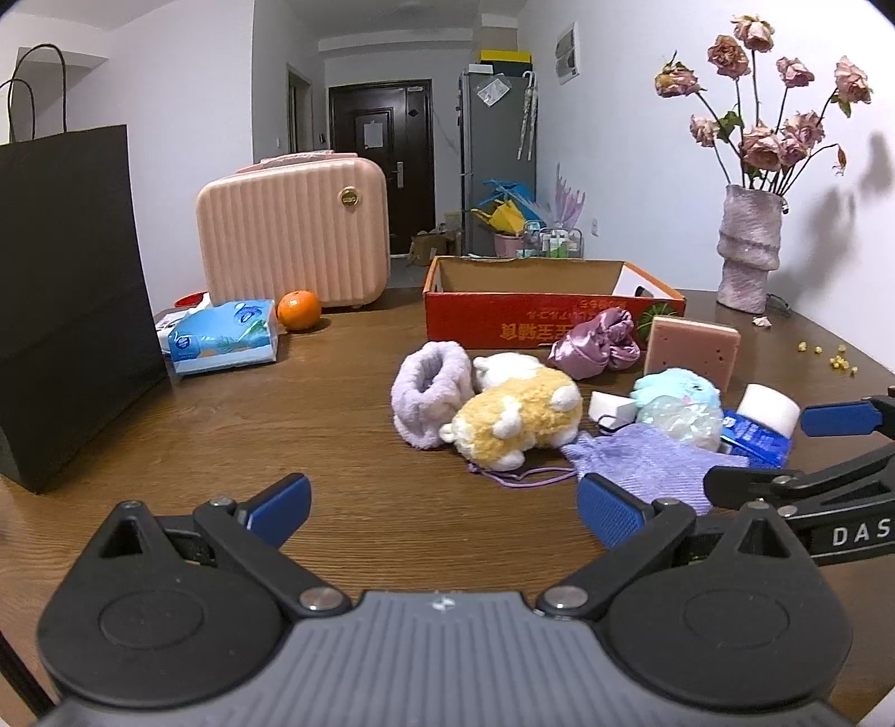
compared to the black paper bag located at <91, 324>, is the pink case located at <281, 225> farther from or closer to the camera?
Answer: farther
Should the lilac cloth pouch located at <654, 465> be slid right or left to be centred horizontally, assuming the camera doesn't move?
Answer: left
With the lilac cloth pouch located at <654, 465> as the destination, does the pink case located at <281, 225> travel closer to the camera or farther from the camera?
Answer: closer
What 3D move in camera directions (left/right, up/down, forward/back) takes the purple satin scrunchie located at <601, 344> to the position of the pink case located at <281, 225>? Use metres.
Answer: left: 0.412 metres, up: 0.193 metres, forward: 0.151 metres
right or left: where does the lilac cloth pouch located at <654, 465> have to go to get to the yellow plush located at <517, 415>?
Answer: left
left or right: which way does the purple satin scrunchie located at <601, 344> go to reach the black paper bag located at <91, 324>?
Answer: left
